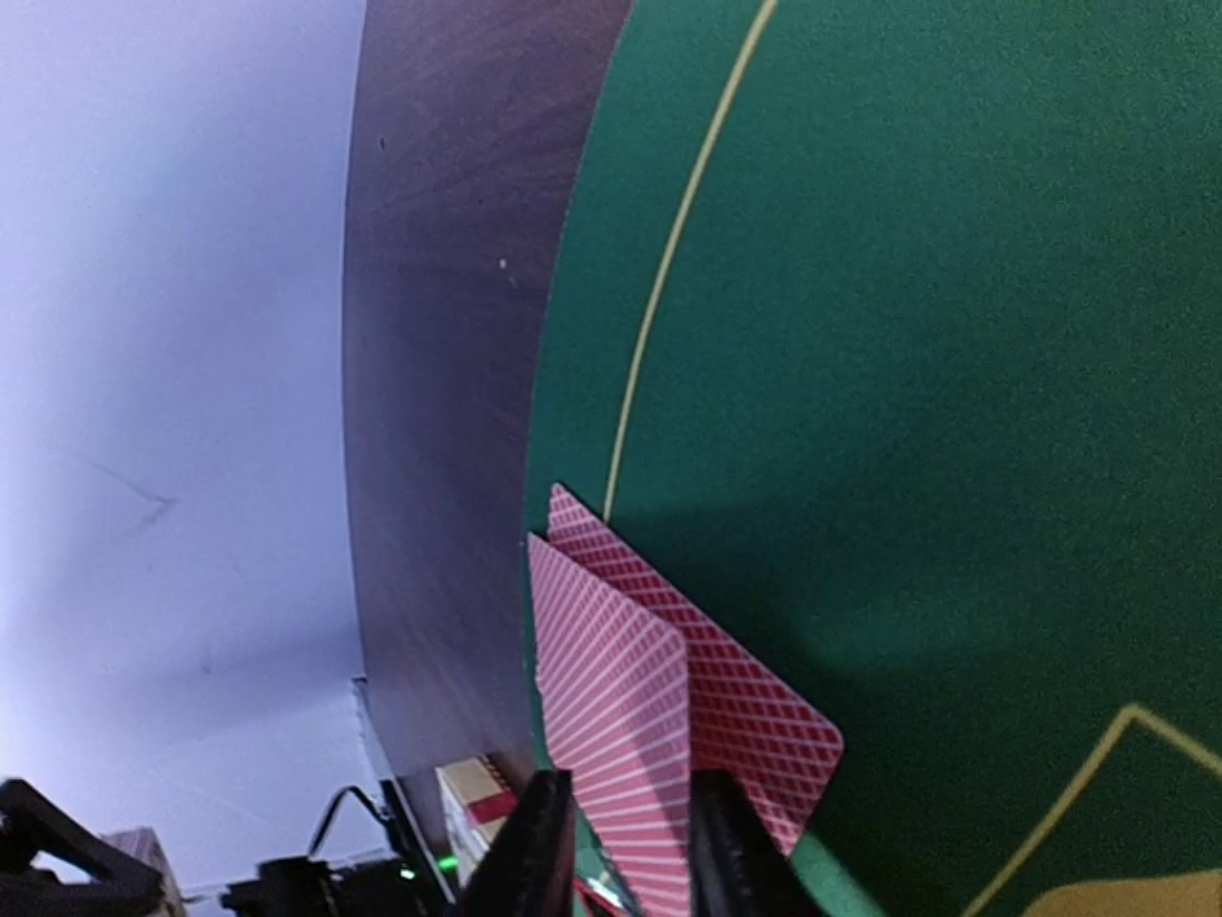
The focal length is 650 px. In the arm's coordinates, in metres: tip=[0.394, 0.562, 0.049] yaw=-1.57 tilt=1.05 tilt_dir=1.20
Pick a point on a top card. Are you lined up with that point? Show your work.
Top card: pixel (621, 707)
Going straight down, the gripper lands at: (669, 786)
Gap right in the image ~ -0.019 m
Gap up in the image ~ 0.006 m
Image right, in the arm's axes = (cos(yaw), sin(yaw)) = (cos(-1.57), sin(-1.57)) = (0.001, -1.000)
Image up, in the arm's axes = (-sin(yaw), cos(yaw)) = (1.000, 0.001)
Move = gap right * image right + gap up * image up = -0.019 * (0.001, -1.000) + 0.006 * (1.000, 0.001) = (0.006, 0.019) m
Target = tip + move = (0.394, 0.562) + (0.006, 0.019) = (0.400, 0.581) m
Length of the move = sqrt(0.006**2 + 0.019**2) = 0.01992 m
Lined up (within 0.02 m)? 0.01992 < 0.02, so yes
